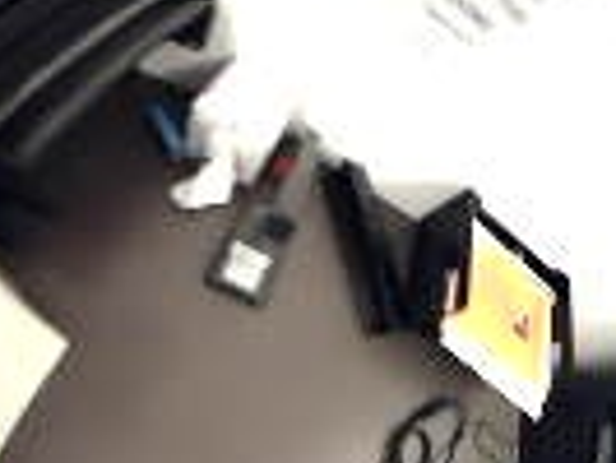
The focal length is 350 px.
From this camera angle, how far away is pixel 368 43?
1.428 ft

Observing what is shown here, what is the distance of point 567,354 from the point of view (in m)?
0.54

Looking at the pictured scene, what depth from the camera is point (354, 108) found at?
52.9 centimetres

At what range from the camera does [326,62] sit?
0.48m

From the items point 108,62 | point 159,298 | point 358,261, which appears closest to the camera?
point 108,62

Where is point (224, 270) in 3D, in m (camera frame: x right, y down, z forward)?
(-0.107, 0.048, 0.443)

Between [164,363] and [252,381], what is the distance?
11.4 centimetres

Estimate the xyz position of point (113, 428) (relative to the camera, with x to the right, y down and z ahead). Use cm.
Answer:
(-22.5, 20.9, 31.9)

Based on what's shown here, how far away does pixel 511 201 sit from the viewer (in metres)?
0.56

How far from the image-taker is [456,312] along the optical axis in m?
0.45

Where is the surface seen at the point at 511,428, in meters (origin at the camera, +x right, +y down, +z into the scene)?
(0.435, 0.393, 0.582)

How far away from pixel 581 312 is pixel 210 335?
0.86 metres

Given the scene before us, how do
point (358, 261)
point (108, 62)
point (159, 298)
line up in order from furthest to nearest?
point (358, 261), point (159, 298), point (108, 62)

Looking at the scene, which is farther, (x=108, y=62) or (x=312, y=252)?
(x=312, y=252)

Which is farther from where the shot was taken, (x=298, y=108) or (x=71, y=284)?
(x=298, y=108)

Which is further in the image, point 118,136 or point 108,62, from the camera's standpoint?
point 118,136

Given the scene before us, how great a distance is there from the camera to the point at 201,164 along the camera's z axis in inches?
20.49

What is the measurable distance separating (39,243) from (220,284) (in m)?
0.24

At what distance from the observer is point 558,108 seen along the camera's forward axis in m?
0.40

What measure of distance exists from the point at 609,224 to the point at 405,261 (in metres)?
0.38

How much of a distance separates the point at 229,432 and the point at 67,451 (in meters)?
0.20

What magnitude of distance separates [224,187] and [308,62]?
0.21 metres

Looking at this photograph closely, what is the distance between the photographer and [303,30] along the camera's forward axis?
445 mm
